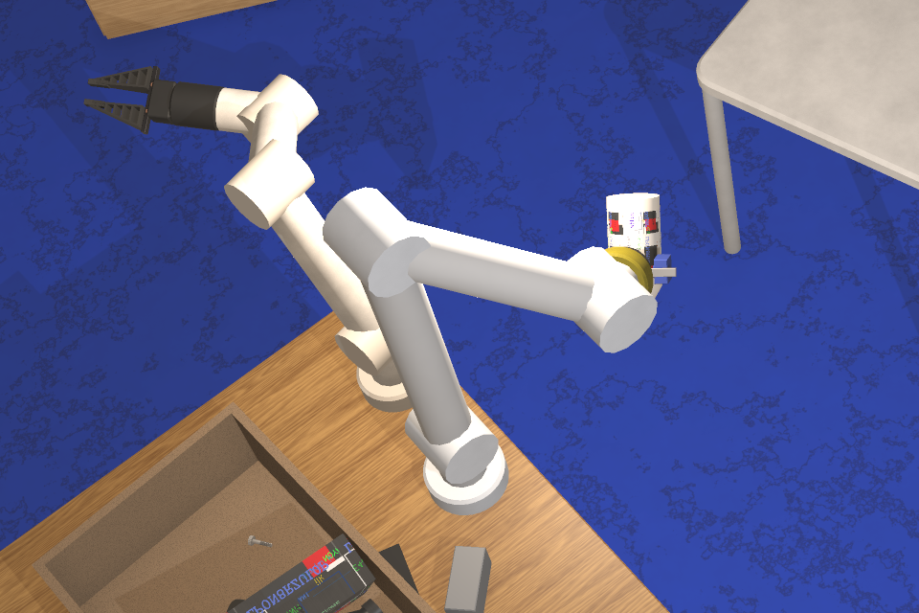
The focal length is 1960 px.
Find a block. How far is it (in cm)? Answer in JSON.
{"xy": [468, 580], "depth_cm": 222.7}
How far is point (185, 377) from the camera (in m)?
3.366
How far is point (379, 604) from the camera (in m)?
2.276
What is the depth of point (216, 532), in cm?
237.2
